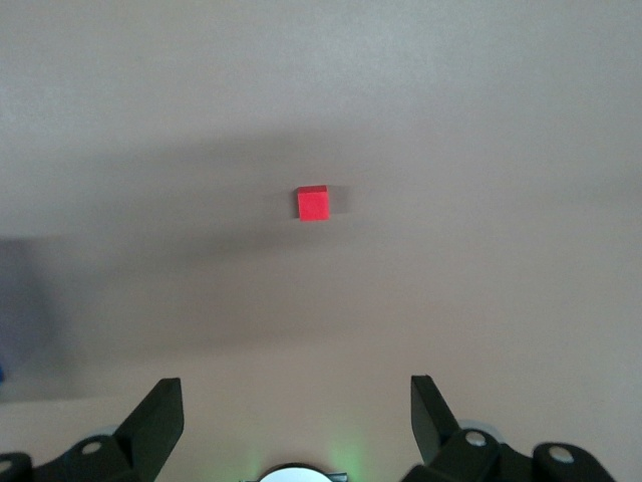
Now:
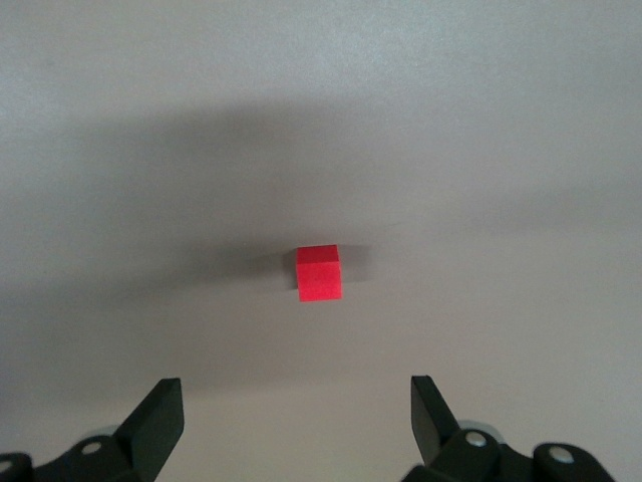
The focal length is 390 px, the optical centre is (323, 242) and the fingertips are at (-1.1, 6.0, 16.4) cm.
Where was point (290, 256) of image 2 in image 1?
[292, 193]
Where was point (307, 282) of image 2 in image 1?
[305, 206]
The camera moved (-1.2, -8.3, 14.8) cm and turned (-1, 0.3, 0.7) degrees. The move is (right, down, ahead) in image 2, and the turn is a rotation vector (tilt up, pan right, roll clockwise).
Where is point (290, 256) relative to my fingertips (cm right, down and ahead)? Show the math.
Match in image 1: (292, 193)
Lens distortion: small
Without the rotation = (292, 193) rotated by (1, -0.3, -0.7) degrees = (289, 186)
Disparity in y = 186 - 256 = -70 px
Pixels from centre = 186 - 242 = -56 px
Depth = (focal length * move down - pixels from centre * move ahead) / disparity = (390 * (-8.3) - (-56) * 14.8) / (-70) = (-3237 - (-828.8)) / (-70) = -2408.2 / (-70) = 34.4 cm
Right of the camera = (x - centre x) * depth / focal length = (290 - 323) * 34.4 / 390 = -2.9 cm
Down from the camera = (y - centre y) * depth / focal length = (256 - 242) * 34.4 / 390 = 1.2 cm
Offset = (right, down, depth) - fingertips = (-2.9, 1.2, 34.4) - (-1.1, 6.0, 16.4) = (-1.8, -4.8, 18.0) cm
Between the fingers? no
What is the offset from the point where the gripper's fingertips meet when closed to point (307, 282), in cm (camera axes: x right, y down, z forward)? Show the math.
Match in image 1: (305, 206)
Lens distortion: small
Without the rotation = (305, 206) rotated by (1, -0.3, -0.7) degrees = (302, 199)
Disparity in y = 199 - 282 = -83 px
Pixels from centre = 199 - 242 = -43 px
Depth = (focal length * move down - pixels from centre * move ahead) / disparity = (390 * (-8.3) - (-43) * 14.8) / (-83) = (-3237 - (-636.4)) / (-83) = -2600.6 / (-83) = 31.3 cm
Right of the camera = (x - centre x) * depth / focal length = (307 - 323) * 31.3 / 390 = -1.3 cm
Down from the camera = (y - centre y) * depth / focal length = (282 - 242) * 31.3 / 390 = 3.2 cm
Offset = (right, down, depth) - fingertips = (-1.3, 3.2, 31.3) - (-1.1, 6.0, 16.4) = (-0.2, -2.8, 14.9) cm
Between the fingers? no
